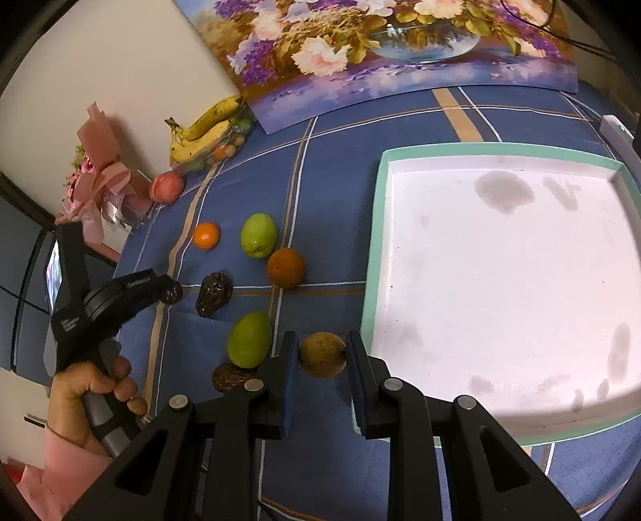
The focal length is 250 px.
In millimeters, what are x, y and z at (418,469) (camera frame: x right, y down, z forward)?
(23, 46, 41)

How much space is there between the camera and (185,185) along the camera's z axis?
0.476 metres

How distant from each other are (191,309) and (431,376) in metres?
0.282

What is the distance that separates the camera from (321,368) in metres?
0.121

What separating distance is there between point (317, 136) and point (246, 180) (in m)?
0.125

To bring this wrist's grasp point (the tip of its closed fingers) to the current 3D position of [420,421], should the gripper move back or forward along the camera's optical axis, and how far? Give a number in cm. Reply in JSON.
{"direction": "back", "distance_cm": 7.2}

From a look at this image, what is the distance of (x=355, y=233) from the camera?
0.220m

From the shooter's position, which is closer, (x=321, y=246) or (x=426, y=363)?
(x=426, y=363)

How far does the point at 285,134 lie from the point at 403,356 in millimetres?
366

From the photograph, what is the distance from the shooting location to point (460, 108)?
0.218 m

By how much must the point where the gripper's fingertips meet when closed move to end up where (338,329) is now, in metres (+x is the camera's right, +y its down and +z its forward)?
(0.014, 0.006, 0.064)

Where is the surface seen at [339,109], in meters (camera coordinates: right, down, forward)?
(0.031, -0.263, 0.326)

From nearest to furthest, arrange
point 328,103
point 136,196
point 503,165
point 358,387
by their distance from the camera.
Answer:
1. point 358,387
2. point 503,165
3. point 328,103
4. point 136,196

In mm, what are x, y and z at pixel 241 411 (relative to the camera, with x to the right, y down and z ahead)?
(-23, 40, 63)

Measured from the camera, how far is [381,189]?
0.194 metres

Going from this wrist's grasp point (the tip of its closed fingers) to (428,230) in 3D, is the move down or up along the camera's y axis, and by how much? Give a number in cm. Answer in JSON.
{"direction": "up", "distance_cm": 7.3}

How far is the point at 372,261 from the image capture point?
0.171 m

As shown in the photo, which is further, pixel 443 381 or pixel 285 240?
pixel 285 240

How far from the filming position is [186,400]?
0.209ft

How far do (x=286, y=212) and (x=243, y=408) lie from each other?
23.7cm

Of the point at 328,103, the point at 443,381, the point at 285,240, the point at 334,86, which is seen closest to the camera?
the point at 443,381

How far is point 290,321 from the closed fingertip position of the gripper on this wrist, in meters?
0.091

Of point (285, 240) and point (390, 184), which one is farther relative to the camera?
point (285, 240)

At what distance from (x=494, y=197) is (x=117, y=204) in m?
0.661

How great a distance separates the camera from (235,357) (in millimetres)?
192

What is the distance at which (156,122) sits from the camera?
42.2 cm

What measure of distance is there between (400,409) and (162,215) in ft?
1.967
